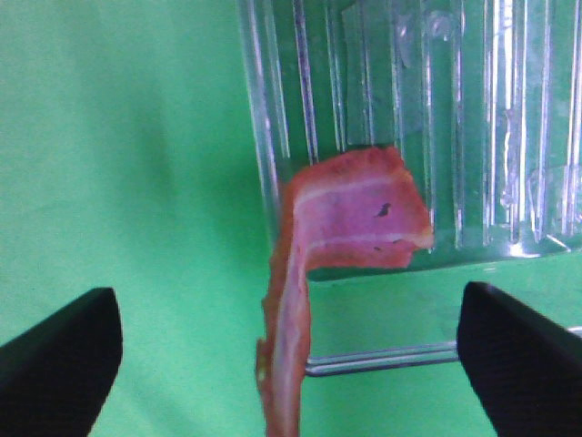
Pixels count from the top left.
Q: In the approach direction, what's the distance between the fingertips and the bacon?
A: Still 0.059 meters.
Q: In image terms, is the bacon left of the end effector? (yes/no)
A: No.
